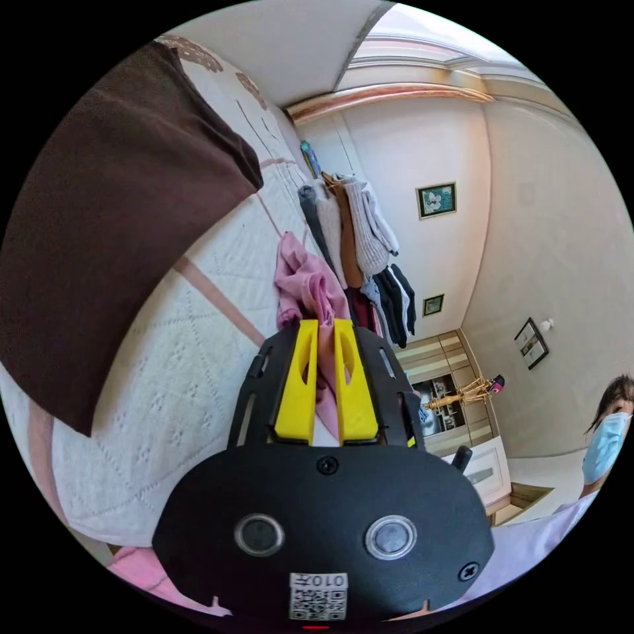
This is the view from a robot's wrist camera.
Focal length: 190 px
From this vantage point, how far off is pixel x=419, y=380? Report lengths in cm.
397 cm
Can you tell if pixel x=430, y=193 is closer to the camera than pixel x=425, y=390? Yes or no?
Yes
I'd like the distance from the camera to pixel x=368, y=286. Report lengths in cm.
81 cm
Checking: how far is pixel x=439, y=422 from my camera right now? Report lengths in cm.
327 cm
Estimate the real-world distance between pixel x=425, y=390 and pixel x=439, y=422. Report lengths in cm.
86 cm
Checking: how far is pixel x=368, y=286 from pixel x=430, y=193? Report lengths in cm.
209 cm
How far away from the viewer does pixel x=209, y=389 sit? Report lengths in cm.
9 cm
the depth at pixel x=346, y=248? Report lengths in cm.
60 cm
